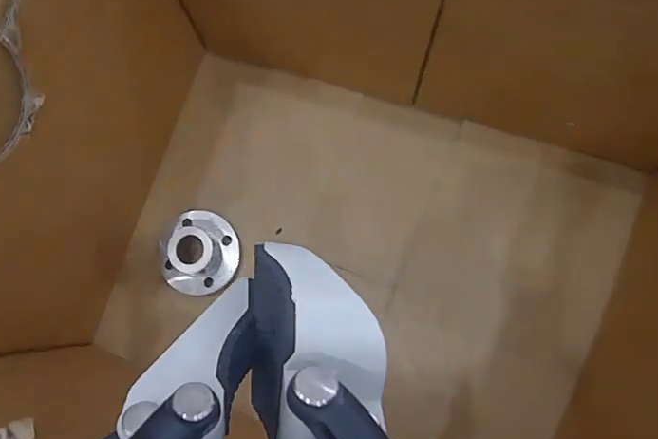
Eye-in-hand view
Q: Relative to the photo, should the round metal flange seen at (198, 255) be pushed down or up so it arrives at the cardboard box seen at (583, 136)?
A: up
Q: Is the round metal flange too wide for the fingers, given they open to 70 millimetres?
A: no
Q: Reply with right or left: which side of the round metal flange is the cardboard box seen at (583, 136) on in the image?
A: right
